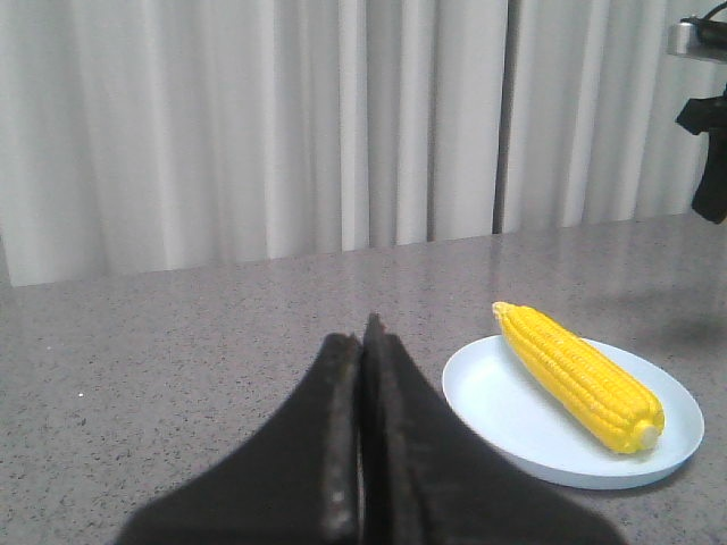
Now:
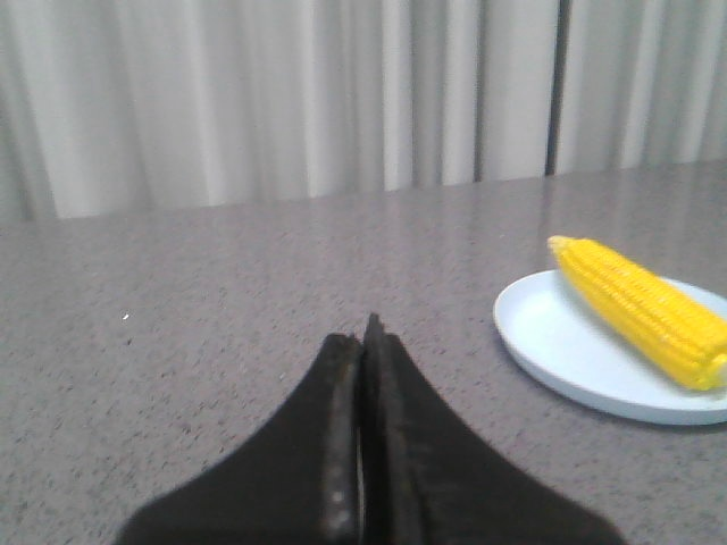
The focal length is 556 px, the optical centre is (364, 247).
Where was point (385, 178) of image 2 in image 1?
[342, 238]
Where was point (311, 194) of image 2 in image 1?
[270, 256]
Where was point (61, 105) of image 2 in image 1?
[19, 175]
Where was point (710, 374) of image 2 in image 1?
[634, 438]
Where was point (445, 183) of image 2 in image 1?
[400, 243]
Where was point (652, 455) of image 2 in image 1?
hidden
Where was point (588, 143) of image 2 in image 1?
[532, 203]
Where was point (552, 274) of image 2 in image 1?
[497, 339]
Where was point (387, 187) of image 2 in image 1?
[344, 247]
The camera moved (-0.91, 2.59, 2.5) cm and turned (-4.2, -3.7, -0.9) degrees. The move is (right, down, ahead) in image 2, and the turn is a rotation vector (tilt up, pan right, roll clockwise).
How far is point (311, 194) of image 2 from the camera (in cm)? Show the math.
Match in image 1: (270, 256)
Lens distortion: small
Without the rotation = (270, 256) rotated by (4.2, 3.7, 0.9) degrees = (307, 214)
Parallax in y = 214 − 194 = 20 px
Pixels from centre = 214 − 247 = -33 px
Depth = (focal length × move down − pixels from centre × move ahead) / parallax = (556 × 2.59 − (-33) × 2.5) / 20 = (1440.04 − (-82.5)) / 20 = 1522.54 / 20 = 76.1 cm
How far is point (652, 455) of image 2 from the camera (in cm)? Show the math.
Match in image 1: hidden, so can't triangulate
Depth ≈ 30.5 cm
